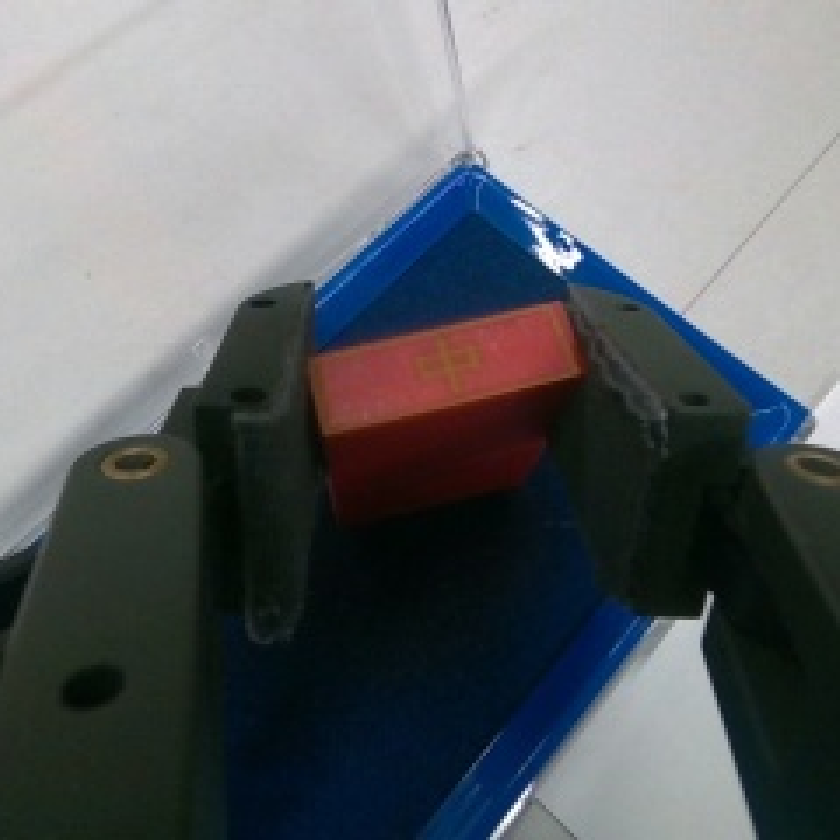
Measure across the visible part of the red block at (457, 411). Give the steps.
Real size ≈ 2.9 cm
Endpoints: (326, 442), (572, 386)
Size in pixels = √((572 − 326)² + (442 − 386)²) = 252 px
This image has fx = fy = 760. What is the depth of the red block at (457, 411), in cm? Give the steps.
Depth = focal length × real size / size in pixels = 760 × 2.9 / 252 = 8.7 cm
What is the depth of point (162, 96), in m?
0.180
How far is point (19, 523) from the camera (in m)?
0.140
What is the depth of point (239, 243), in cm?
16.5
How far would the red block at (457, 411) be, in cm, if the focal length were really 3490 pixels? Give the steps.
Depth = focal length × real size / size in pixels = 3490 × 2.9 / 252 = 40.2 cm
